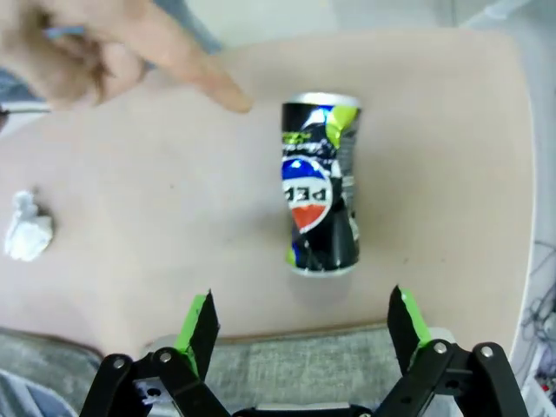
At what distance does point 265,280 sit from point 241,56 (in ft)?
0.572

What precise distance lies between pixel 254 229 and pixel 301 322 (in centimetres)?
8.9

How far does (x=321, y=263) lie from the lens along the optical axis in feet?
0.623

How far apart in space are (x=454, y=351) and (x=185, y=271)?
0.716ft

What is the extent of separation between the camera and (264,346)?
252 mm

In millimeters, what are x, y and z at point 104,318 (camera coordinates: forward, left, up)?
(286, 177, -107)

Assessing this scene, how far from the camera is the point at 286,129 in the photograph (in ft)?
0.605

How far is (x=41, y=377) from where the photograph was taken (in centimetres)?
24.4

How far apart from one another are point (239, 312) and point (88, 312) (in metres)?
0.172

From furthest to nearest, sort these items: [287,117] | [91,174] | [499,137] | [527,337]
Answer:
[527,337] → [91,174] → [499,137] → [287,117]

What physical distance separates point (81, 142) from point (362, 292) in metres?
0.276

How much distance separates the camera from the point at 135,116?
0.767 feet

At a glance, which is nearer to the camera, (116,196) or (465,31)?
(465,31)

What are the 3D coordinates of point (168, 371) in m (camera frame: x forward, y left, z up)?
(0.090, 0.034, -0.050)

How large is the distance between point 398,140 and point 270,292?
0.505 ft

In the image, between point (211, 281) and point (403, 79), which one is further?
point (211, 281)

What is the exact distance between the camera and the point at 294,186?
7.43 inches

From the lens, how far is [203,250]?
0.252 metres

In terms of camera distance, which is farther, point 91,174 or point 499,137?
point 91,174

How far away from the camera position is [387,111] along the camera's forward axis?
0.211m

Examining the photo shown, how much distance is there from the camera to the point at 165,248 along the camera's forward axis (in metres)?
0.256

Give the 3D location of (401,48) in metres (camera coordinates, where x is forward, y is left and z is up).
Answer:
(0.199, -0.092, 0.122)

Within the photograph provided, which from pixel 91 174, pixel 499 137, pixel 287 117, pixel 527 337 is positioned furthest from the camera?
pixel 527 337
